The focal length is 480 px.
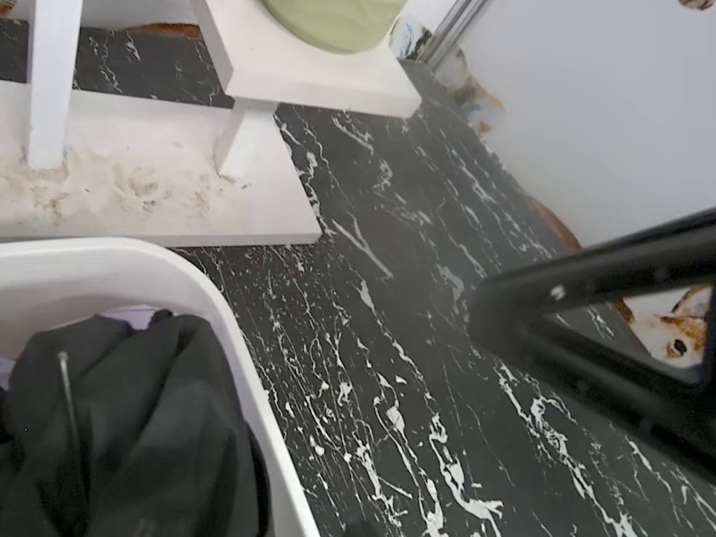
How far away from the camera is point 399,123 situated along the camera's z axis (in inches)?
26.31

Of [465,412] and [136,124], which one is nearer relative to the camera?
[136,124]

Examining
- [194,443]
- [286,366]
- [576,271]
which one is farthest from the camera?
[286,366]

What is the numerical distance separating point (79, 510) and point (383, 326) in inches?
13.73

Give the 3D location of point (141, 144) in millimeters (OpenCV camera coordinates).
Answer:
(-185, -100, 385)

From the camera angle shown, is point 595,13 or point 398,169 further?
point 595,13

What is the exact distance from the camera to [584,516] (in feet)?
1.51

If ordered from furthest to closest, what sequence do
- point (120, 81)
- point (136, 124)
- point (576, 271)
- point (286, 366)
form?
point (120, 81) > point (136, 124) > point (286, 366) > point (576, 271)

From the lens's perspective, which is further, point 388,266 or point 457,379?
point 388,266

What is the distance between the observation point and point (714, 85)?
0.65 metres

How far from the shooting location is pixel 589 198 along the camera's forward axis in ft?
2.50

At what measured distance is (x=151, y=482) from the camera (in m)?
0.11

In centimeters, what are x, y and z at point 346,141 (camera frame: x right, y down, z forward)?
(-1.8, -13.9, 57.6)

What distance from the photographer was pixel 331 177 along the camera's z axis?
524 millimetres

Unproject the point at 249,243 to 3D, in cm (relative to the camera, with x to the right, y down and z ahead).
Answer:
(-9.5, -2.0, 40.5)

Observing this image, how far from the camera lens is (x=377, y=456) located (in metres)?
0.37

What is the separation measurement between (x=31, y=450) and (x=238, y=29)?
249mm

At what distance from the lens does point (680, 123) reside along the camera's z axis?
0.68 metres

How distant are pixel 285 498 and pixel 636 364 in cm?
11.7

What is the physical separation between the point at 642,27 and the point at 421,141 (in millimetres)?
287

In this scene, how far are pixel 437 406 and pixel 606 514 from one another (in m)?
0.18

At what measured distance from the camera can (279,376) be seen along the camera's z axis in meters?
0.36

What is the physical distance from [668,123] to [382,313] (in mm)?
465
